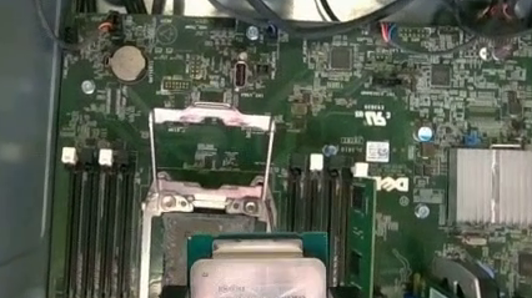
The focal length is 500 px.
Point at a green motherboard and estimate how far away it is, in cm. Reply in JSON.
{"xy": [387, 131], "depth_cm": 28.4}
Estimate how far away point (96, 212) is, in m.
0.281
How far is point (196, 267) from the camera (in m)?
0.155
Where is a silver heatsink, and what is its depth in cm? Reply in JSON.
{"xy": [492, 181], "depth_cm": 27.0}
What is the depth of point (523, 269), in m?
0.276
